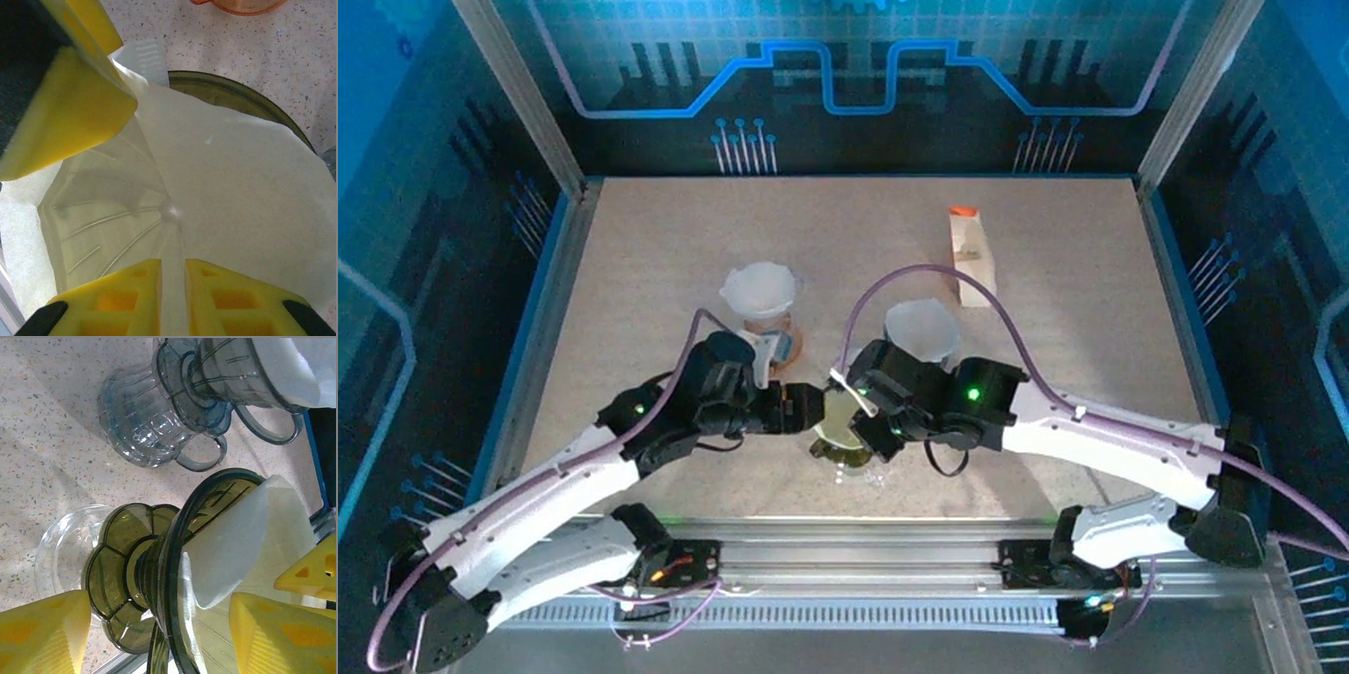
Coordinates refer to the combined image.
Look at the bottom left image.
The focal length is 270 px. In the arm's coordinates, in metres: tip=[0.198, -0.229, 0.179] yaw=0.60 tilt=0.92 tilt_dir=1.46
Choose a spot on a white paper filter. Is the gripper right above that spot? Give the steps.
White paper filter: at (302, 367)
Where the gripper would land: (158, 605)
Error right in the picture: about 0.079 m
Error up in the picture: about 0.116 m
Picture right, in the arm's axes = (cos(yaw), sin(yaw)) = (cos(0.60), sin(0.60)) = (0.825, 0.565)
Picture up, in the arm's axes = (-sin(yaw), cos(yaw)) = (-0.565, 0.825)
Move = error right * picture right + error up * picture up = 0.079 * (0.825, 0.565) + 0.116 * (-0.565, 0.825) = (0.000, 0.140) m
Goal = tip + move = (0.198, -0.229) + (0.000, 0.140) = (0.198, -0.089) m
Distance to move = sqrt(0.000^2 + 0.140^2) = 0.140 m
Lined up (within 0.02 m)? 0.140 >= 0.02, so no
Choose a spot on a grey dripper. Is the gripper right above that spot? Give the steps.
Grey dripper: at (229, 369)
Where the gripper would land: (158, 605)
Error right in the picture: about 0.070 m
Error up in the picture: about 0.132 m
Picture right, in the arm's axes = (cos(yaw), sin(yaw)) = (cos(0.60), sin(0.60)) = (0.825, 0.565)
Picture up, in the arm's axes = (-sin(yaw), cos(yaw)) = (-0.565, 0.825)
Move = error right * picture right + error up * picture up = 0.070 * (0.825, 0.565) + 0.132 * (-0.565, 0.825) = (-0.017, 0.148) m
Goal = tip + move = (0.198, -0.229) + (-0.017, 0.148) = (0.181, -0.081) m
Distance to move = sqrt((-0.017)^2 + 0.148^2) = 0.149 m
Lined up (within 0.02 m)? 0.149 >= 0.02, so no
